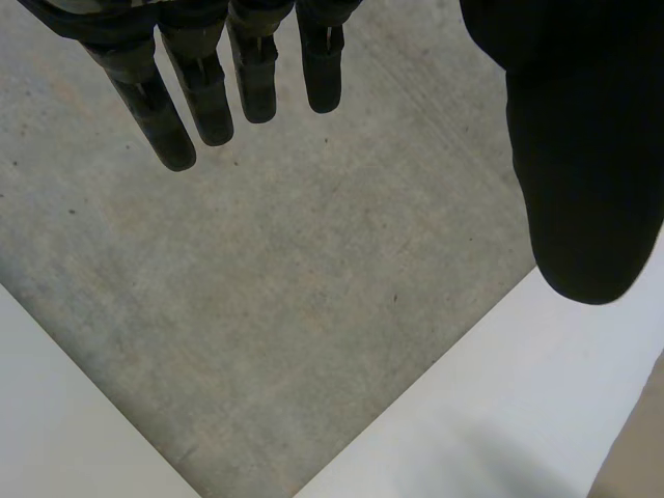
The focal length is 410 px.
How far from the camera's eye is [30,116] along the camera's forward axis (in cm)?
52.2

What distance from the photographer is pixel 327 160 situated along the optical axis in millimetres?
544

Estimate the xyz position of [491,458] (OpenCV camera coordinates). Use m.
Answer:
(0.131, 0.171, 0.336)

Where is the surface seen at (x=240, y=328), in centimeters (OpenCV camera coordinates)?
(-12.2, 10.0, 53.5)

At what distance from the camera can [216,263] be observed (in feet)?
1.752

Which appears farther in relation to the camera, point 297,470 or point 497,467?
point 297,470

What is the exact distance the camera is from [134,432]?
0.503 metres

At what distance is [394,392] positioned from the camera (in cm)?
54.6

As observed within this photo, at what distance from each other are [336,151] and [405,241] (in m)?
0.151

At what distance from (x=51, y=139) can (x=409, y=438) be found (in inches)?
22.67

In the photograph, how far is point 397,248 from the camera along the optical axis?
21.62 inches

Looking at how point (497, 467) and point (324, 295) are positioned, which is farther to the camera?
point (324, 295)

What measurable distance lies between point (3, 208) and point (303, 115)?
0.404 meters

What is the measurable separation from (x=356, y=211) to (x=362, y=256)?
0.202 ft

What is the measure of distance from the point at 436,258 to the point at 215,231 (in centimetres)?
29.7

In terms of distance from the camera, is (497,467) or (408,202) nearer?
(497,467)

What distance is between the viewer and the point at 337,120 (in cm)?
54.6

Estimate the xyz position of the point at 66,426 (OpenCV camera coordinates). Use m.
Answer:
(-0.292, 0.192, 0.442)

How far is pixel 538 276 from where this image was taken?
521 millimetres

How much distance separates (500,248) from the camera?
55.8cm

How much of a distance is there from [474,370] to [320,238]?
0.249 m
